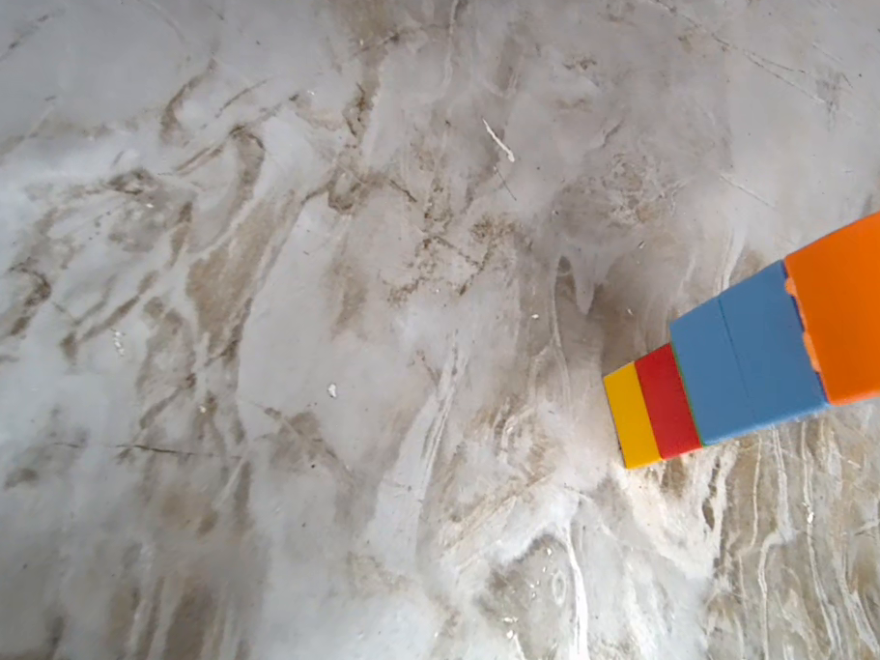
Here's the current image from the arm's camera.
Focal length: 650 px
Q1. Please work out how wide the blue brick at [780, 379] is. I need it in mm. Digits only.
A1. 17

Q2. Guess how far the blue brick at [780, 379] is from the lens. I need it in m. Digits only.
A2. 0.146

